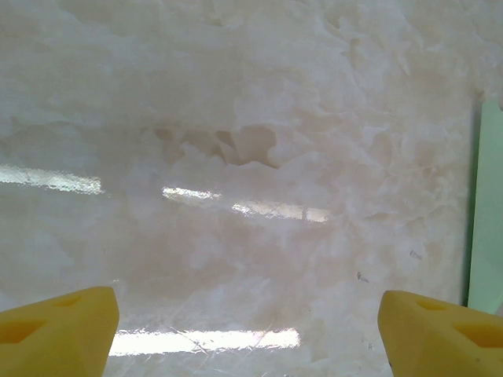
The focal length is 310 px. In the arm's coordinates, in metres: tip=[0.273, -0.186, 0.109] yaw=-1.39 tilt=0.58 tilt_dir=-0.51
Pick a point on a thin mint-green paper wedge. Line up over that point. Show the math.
Thin mint-green paper wedge: pixel (486, 269)
Spot straight below the gripper: (184, 246)
Gap right in the picture ≈ 0.266 m
Gap up in the picture ≈ -0.036 m
Picture right, in the arm's axes = (cos(yaw), sin(yaw)) = (cos(-1.39), sin(-1.39)) = (0.180, -0.984)
Picture up, in the arm's axes = (-sin(yaw), cos(yaw)) = (0.984, 0.180)
Move = gap right × picture right + gap up × picture up = 0.266 × (0.180, -0.984) + (-0.036) × (0.984, 0.180) = (0.012, -0.268) m
New position = tip + move = (0.273, -0.186) + (0.012, -0.268) = (0.285, -0.454) m
Length of the move = √(0.012² + (-0.268)²) = 0.268 m
Lined up to begin with (within 0.02 m)? 0.268 ≥ 0.02, so no
